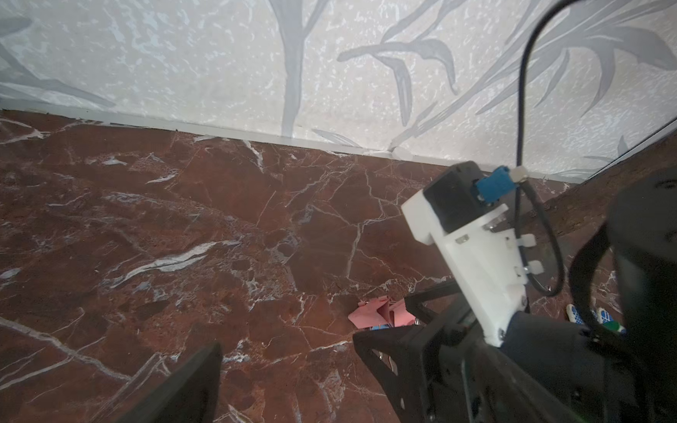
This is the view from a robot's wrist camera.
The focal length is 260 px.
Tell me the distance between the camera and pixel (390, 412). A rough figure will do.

10 inches.

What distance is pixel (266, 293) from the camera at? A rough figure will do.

12 inches.

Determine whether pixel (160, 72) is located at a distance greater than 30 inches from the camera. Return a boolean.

False

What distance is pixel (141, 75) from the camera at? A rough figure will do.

14 inches.

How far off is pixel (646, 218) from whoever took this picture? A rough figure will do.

3 inches.

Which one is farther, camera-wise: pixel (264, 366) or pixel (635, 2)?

Pixel (635, 2).

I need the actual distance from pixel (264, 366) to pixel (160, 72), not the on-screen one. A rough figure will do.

15 inches.

